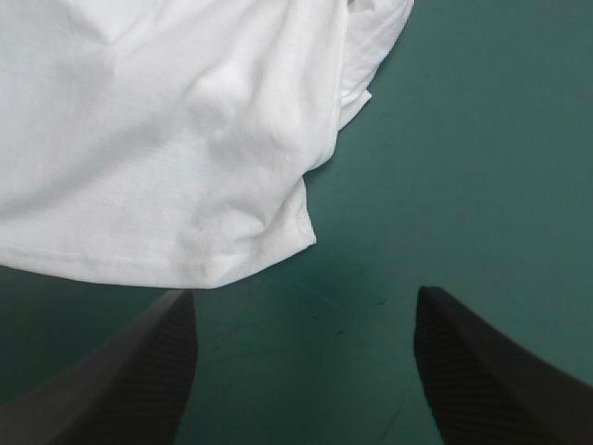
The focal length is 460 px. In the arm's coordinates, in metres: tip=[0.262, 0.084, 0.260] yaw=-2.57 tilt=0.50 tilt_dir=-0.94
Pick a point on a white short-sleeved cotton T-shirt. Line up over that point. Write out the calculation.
White short-sleeved cotton T-shirt: pixel (165, 124)
Where the gripper would land: (304, 286)
Error right in the picture ≈ -0.094 m
Error up in the picture ≈ 0.105 m
Picture right, in the arm's axes = (cos(yaw), sin(yaw)) = (cos(-2.57), sin(-2.57)) = (-0.841, -0.541)
Picture up, in the arm's axes = (-sin(yaw), cos(yaw)) = (0.541, -0.841)
Move = error right * picture right + error up * picture up = -0.094 * (-0.841, -0.541) + 0.105 * (0.541, -0.841) = (0.136, -0.037) m
New position = tip + move = (0.262, 0.084) + (0.136, -0.037) = (0.398, 0.047) m
Distance to move = sqrt(0.136^2 + (-0.037)^2) = 0.141 m
Lined up before the move (within 0.02 m)? 0.141 >= 0.02, so no
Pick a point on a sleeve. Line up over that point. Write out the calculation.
Sleeve: pixel (375, 20)
Where the gripper would land: (304, 286)
Error right in the picture ≈ 0.046 m
Error up in the picture ≈ 0.176 m
Picture right, in the arm's axes = (cos(yaw), sin(yaw)) = (cos(-2.57), sin(-2.57)) = (-0.841, -0.541)
Picture up, in the arm's axes = (-sin(yaw), cos(yaw)) = (0.541, -0.841)
Move = error right * picture right + error up * picture up = 0.046 * (-0.841, -0.541) + 0.176 * (0.541, -0.841) = (0.057, -0.173) m
New position = tip + move = (0.262, 0.084) + (0.057, -0.173) = (0.319, -0.089) m
Distance to move = sqrt(0.057^2 + (-0.173)^2) = 0.182 m
Lined up before the move (within 0.02 m)? 0.182 >= 0.02, so no
